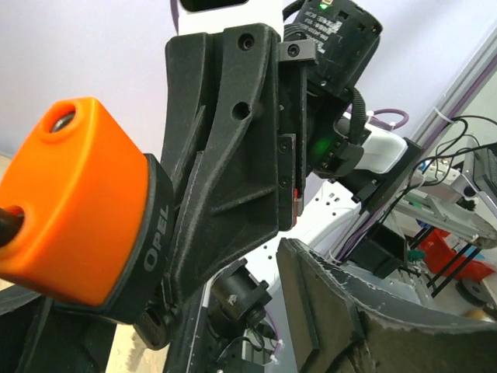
the orange padlock aperture needed ... 0.04 m
the orange padlock depth ... 0.07 m
